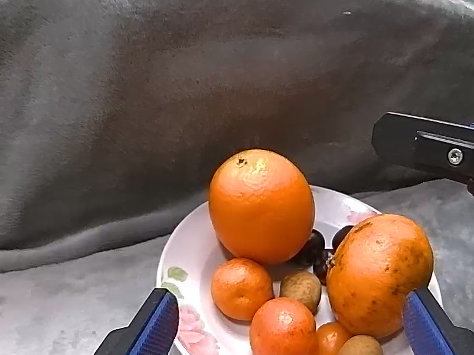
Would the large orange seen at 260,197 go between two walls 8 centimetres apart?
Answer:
Yes.
